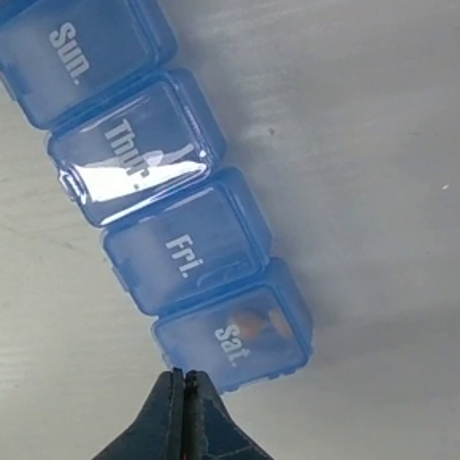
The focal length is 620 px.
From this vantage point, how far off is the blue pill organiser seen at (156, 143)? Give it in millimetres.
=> Somewhere near 153 mm.
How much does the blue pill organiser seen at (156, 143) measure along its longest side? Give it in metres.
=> That's around 0.04 m.
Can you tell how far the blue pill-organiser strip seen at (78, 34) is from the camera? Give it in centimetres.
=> 15 cm or so.
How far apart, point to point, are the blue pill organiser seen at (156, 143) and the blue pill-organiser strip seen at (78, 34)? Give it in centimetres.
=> 3 cm
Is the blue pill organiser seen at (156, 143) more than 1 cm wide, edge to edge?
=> yep
